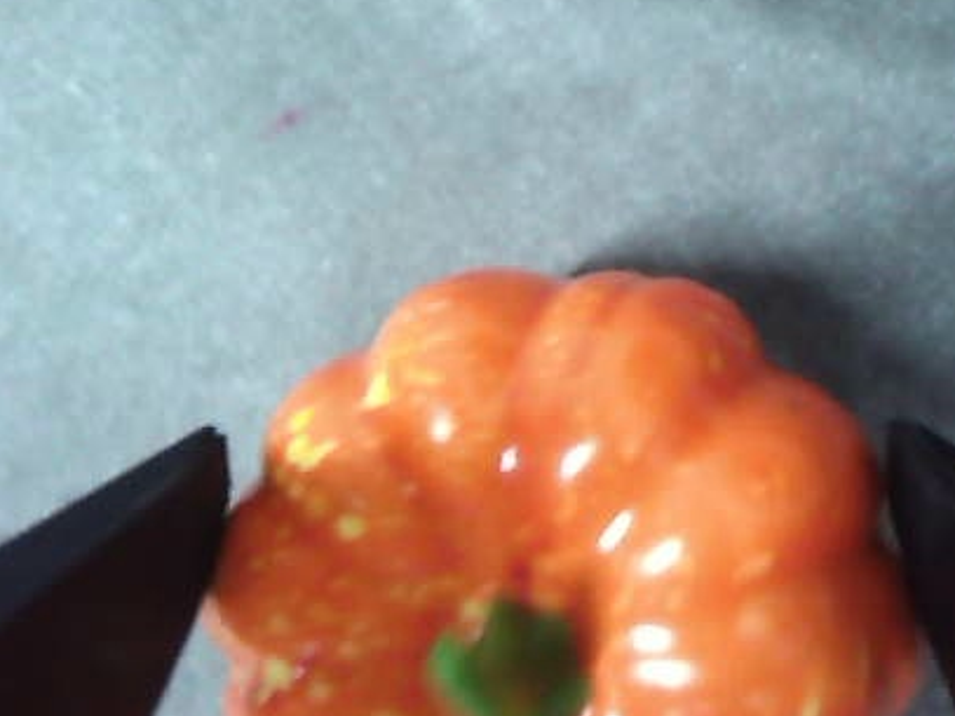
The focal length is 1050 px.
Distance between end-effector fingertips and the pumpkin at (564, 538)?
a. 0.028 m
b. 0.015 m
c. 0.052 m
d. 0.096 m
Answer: a.
